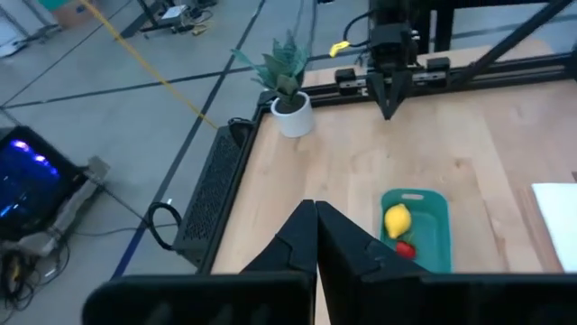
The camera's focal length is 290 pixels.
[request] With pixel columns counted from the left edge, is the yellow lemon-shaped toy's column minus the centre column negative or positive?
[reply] positive
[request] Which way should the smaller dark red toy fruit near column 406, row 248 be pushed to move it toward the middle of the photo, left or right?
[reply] left
